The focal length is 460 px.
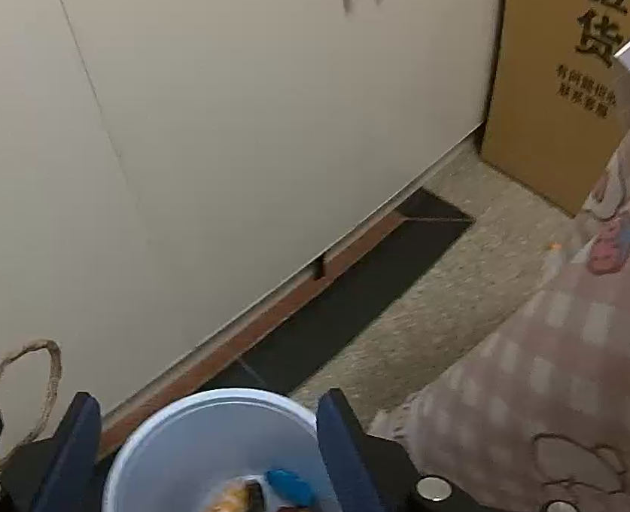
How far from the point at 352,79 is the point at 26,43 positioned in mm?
453

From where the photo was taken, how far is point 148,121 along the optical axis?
43.3cm

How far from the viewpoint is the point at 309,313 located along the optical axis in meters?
0.855

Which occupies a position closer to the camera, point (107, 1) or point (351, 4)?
point (107, 1)

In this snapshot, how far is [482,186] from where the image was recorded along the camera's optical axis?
108.1 centimetres

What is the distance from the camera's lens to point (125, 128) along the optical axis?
41.5cm

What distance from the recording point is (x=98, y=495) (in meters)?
0.618

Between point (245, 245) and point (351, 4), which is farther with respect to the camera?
point (245, 245)

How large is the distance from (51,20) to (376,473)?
38.9 cm

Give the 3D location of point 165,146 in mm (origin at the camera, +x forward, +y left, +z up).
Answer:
(465, 155, 118)

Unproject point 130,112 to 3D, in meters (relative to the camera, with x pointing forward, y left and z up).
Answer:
(0.411, 0.173, 0.143)

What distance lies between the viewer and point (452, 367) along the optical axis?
0.805 feet

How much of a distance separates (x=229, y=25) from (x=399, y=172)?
538 millimetres

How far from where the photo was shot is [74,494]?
8.0 centimetres

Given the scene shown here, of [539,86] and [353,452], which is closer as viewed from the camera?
[353,452]

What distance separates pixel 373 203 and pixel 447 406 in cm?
69.1

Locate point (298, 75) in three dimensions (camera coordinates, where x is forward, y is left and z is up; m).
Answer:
(0.557, 0.013, 0.227)

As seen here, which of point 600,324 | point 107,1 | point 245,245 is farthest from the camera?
point 245,245

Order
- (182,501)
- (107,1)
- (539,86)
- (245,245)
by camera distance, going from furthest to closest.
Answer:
(539,86) → (245,245) → (182,501) → (107,1)

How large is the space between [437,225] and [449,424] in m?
0.812

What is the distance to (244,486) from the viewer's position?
61.3 centimetres

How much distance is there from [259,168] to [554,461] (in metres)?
0.512

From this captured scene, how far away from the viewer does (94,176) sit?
1.369 ft
